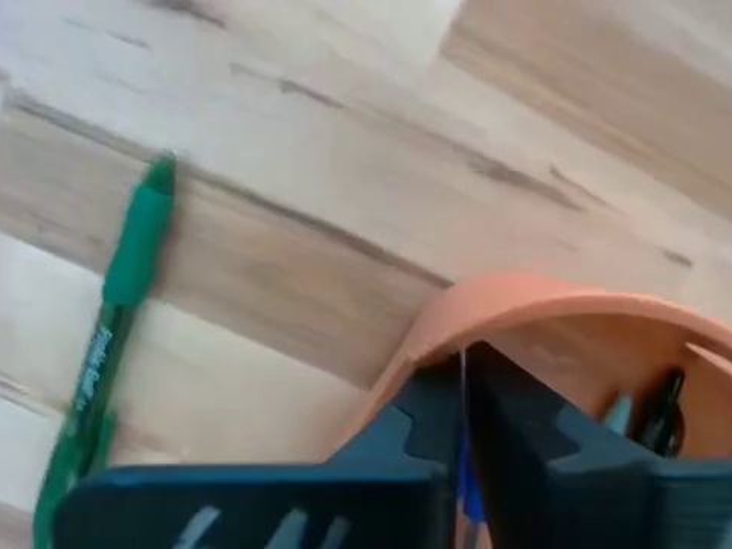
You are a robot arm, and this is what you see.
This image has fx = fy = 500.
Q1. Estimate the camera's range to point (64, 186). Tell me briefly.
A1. Close to 0.15 meters.

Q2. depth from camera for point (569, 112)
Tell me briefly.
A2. Around 0.14 meters.

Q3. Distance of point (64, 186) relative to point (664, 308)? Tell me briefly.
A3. Roughly 0.19 meters.

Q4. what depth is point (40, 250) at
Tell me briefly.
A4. Somewhere near 0.16 meters.

